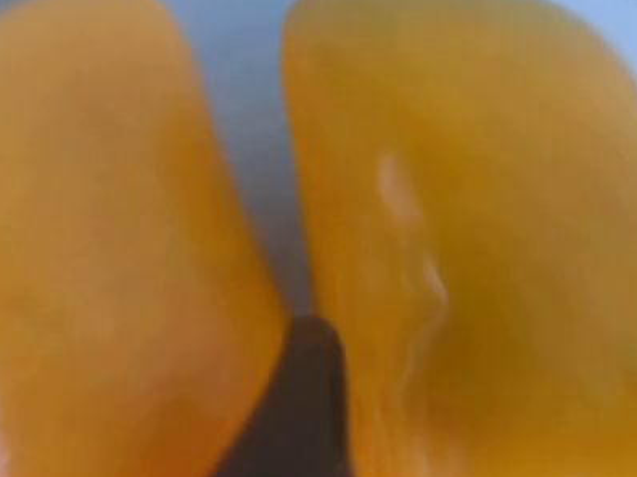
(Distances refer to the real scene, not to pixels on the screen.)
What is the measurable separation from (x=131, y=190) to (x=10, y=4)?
0.07 metres

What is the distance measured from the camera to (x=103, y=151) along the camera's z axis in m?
0.14

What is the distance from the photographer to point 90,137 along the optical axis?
140mm

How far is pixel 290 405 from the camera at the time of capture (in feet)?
0.32

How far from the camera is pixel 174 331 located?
135 mm

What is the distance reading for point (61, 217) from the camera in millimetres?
135

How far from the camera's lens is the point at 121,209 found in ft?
0.46

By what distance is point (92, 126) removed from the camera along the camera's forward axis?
0.14 metres

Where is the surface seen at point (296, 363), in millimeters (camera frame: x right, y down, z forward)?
(-2, 14, 106)

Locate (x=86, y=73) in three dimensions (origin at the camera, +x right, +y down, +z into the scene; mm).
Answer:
(-35, -25, 144)

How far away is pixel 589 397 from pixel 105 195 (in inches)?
2.78

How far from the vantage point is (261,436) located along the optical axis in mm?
92

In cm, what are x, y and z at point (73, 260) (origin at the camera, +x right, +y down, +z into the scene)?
(-3.5, 0.3, 13.5)

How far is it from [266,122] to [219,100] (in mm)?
10

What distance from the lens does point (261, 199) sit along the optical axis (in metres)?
0.19
